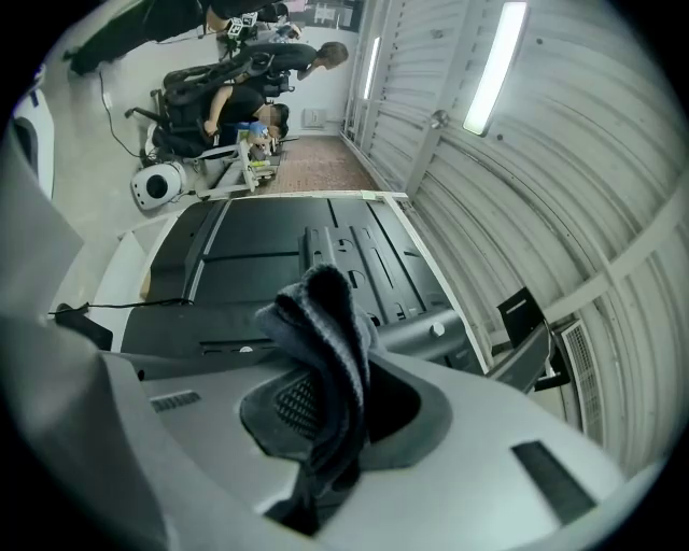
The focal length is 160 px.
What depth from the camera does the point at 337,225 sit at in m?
0.432

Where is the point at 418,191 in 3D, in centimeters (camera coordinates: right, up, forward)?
(102.5, 115.7, 213.6)

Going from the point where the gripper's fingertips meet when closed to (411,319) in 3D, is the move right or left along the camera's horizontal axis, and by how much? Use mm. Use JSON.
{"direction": "right", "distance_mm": 71}

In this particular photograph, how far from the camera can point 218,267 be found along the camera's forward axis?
28.1 cm

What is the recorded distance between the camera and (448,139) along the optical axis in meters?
1.401

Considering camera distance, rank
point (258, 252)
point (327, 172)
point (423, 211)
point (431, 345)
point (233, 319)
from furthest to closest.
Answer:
point (327, 172) → point (423, 211) → point (258, 252) → point (233, 319) → point (431, 345)

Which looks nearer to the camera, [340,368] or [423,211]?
[340,368]

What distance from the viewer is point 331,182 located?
236.5cm

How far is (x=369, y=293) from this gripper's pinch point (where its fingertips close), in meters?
0.115

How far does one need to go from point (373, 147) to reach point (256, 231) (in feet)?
13.290

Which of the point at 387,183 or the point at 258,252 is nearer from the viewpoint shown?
the point at 258,252

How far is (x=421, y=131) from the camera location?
1754 mm

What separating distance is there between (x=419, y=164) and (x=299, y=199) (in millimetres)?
2081

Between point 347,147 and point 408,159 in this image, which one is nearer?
point 408,159

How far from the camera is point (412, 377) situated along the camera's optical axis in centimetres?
6.3

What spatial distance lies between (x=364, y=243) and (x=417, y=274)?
0.198 meters

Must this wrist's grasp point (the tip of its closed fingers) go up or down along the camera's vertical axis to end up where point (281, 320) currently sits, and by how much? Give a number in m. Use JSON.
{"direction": "up", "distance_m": 0.025}

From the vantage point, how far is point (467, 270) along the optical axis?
1.496 metres

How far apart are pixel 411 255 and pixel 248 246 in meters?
0.417

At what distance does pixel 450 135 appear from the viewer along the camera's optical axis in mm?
1353

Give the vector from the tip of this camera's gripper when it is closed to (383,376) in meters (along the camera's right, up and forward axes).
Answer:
(0.025, 0.000, -0.034)

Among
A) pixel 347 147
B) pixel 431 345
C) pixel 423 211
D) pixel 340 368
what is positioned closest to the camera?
pixel 340 368

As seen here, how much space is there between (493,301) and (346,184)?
2.467m

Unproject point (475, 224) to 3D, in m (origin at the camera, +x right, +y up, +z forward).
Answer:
(1.279, 0.460, 1.361)

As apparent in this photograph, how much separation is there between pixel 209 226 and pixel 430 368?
49.1 centimetres

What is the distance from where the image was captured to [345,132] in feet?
12.536

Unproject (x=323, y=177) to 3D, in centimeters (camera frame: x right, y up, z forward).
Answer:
(-40.5, 153.5, 245.3)
